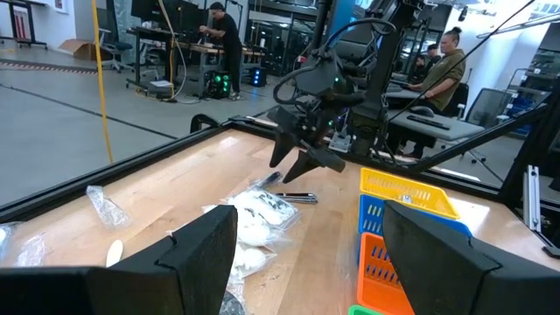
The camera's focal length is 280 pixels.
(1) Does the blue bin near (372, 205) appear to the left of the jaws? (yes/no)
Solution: no
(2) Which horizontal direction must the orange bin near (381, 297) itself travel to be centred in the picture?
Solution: left
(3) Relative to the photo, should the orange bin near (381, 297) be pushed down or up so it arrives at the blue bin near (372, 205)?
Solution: up
